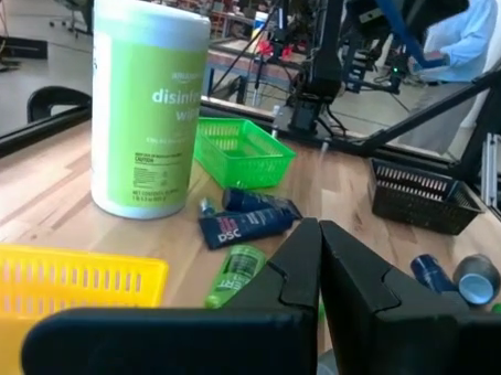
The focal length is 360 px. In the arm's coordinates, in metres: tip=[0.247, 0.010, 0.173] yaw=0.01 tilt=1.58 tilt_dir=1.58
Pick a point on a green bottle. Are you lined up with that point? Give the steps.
Green bottle: at (244, 260)
Going straight down, the gripper lands: below the image
Error right in the image ≈ -0.018 m
Error up in the image ≈ 0.194 m
Image right, in the arm's axes = (cos(yaw), sin(yaw)) = (cos(0.01), sin(0.01)) = (1.000, 0.010)
Image up, in the arm's axes = (-sin(yaw), cos(yaw)) = (-0.010, 1.000)
Move = error right × image right + error up × image up = -0.018 × (1.000, 0.010) + 0.194 × (-0.010, 1.000) = (-0.020, 0.194) m
Target = tip + move = (0.247, 0.010) + (-0.020, 0.194) = (0.227, 0.204) m
Length of the move = √((-0.020)² + 0.194²) = 0.195 m
Lined up (within 0.02 m)? 0.195 ≥ 0.02, so no
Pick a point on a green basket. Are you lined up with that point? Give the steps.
Green basket: at (236, 170)
Going straight down, the gripper lands: below the image
Error right in the image ≈ -0.053 m
Error up in the image ≈ 0.370 m
Image right, in the arm's axes = (cos(yaw), sin(yaw)) = (cos(0.01), sin(0.01)) = (1.000, 0.010)
Image up, in the arm's axes = (-sin(yaw), cos(yaw)) = (-0.010, 1.000)
Move = error right × image right + error up × image up = -0.053 × (1.000, 0.010) + 0.370 × (-0.010, 1.000) = (-0.057, 0.369) m
Target = tip + move = (0.247, 0.010) + (-0.057, 0.369) = (0.190, 0.379) m
Length of the move = √((-0.057)² + 0.369²) = 0.373 m
Lined up (within 0.02 m)? 0.373 ≥ 0.02, so no
